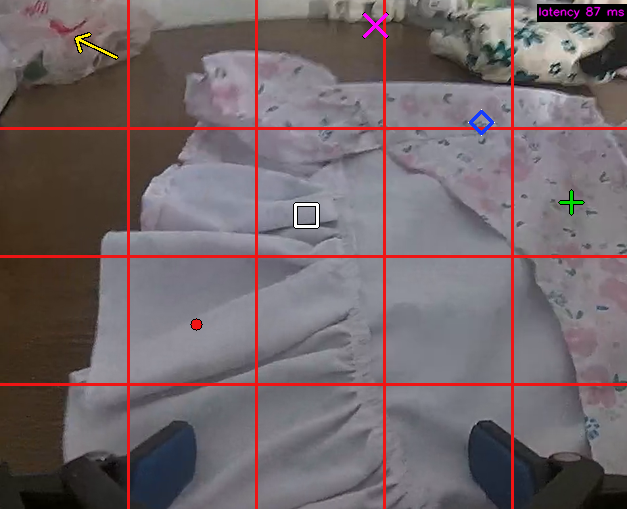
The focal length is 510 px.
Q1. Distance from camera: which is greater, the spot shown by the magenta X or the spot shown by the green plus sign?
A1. The spot shown by the magenta X

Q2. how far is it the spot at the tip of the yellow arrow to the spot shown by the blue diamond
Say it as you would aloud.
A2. Forty-eight centimetres

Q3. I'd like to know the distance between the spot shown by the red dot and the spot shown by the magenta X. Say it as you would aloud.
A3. Fifty-six centimetres

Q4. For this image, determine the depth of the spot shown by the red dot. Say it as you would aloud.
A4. Twenty centimetres

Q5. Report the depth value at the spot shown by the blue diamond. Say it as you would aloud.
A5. Thirty-two centimetres

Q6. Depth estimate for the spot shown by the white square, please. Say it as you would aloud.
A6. Twenty-five centimetres

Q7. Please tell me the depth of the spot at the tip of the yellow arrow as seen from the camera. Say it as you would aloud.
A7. Fifty-two centimetres

